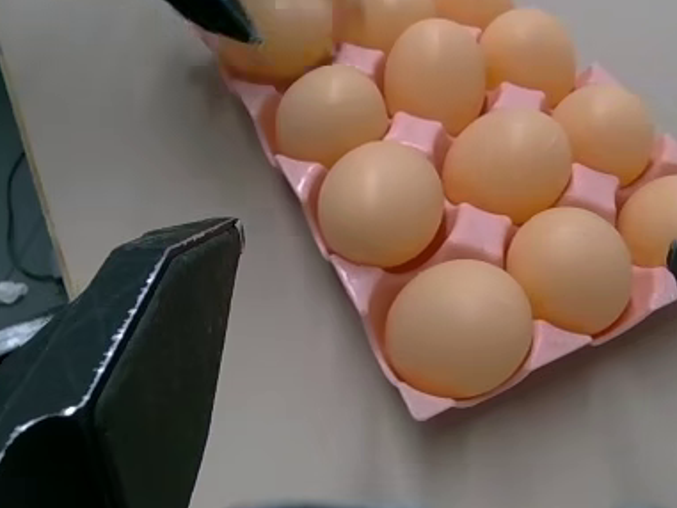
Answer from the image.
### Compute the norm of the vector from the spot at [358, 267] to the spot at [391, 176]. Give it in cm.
3

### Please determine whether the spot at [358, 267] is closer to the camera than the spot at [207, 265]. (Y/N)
N

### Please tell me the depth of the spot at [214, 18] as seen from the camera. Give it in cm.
24

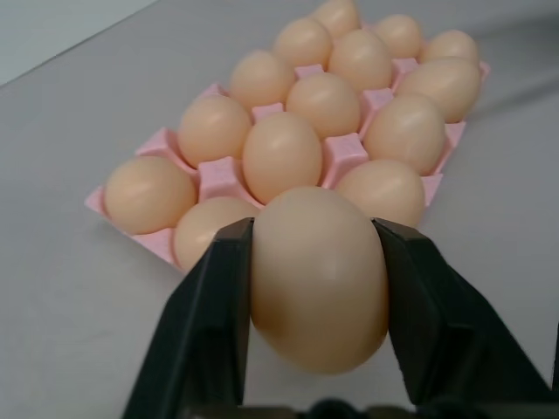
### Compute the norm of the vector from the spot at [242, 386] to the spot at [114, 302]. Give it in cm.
10

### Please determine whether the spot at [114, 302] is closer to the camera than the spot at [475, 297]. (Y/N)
N

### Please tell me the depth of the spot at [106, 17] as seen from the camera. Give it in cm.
29

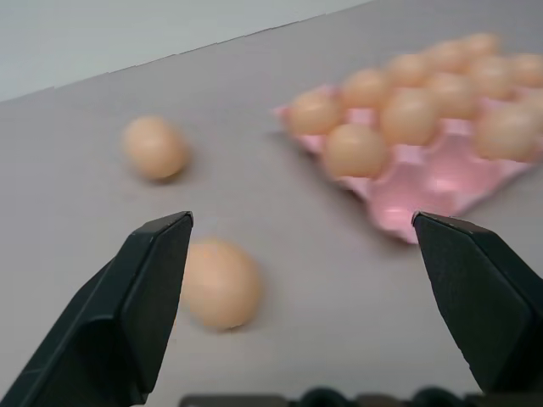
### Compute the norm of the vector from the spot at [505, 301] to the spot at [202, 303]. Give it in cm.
12

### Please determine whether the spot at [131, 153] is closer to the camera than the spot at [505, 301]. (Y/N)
N

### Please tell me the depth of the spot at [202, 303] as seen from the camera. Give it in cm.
15

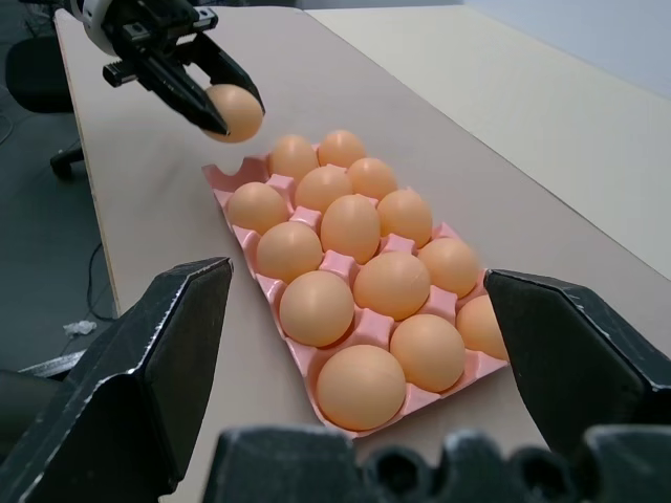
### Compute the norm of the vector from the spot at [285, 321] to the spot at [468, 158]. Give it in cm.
29

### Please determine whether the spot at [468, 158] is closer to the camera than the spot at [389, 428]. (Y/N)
N

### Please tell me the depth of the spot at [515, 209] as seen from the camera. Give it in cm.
37

